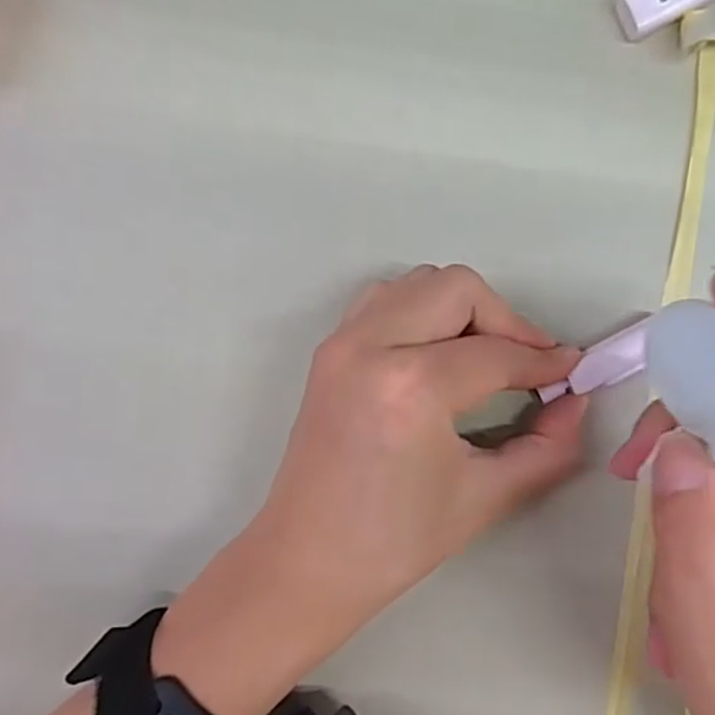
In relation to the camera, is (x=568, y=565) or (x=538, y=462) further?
(x=568, y=565)

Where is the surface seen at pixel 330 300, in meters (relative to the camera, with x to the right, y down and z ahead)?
(-0.007, -0.020, 0.270)

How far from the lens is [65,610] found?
0.872 feet

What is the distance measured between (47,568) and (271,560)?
0.095 m

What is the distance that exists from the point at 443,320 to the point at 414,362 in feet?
0.090

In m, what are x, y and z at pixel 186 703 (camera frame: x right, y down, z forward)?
(-0.049, 0.104, 0.217)

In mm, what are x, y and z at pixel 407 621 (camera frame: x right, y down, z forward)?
(21, 101, 268)

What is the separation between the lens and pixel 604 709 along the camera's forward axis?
26.3cm

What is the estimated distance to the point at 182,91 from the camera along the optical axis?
0.277 meters

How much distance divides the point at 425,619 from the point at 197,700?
0.297ft

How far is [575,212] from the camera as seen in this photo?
0.272m

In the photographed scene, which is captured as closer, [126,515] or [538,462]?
[538,462]

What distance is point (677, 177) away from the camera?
0.265 metres

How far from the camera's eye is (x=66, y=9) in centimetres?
27.7

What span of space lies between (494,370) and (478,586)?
98mm

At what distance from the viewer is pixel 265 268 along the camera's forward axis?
272 mm

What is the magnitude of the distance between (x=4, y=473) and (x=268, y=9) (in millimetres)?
194

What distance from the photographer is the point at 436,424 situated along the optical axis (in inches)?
8.01

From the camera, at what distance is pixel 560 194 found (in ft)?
0.894

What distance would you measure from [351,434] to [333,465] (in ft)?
0.040
